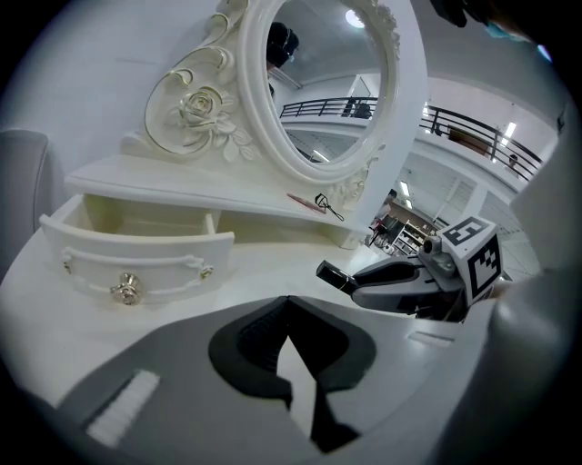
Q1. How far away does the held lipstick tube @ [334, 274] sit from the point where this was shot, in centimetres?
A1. 16.2 centimetres

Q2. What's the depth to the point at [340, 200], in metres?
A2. 0.469 metres

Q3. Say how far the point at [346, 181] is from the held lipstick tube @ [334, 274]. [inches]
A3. 14.6 inches

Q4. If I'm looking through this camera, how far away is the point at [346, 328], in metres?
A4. 0.055 metres

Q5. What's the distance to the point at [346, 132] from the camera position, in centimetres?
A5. 300.8 centimetres

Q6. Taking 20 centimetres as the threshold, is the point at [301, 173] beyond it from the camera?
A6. Yep

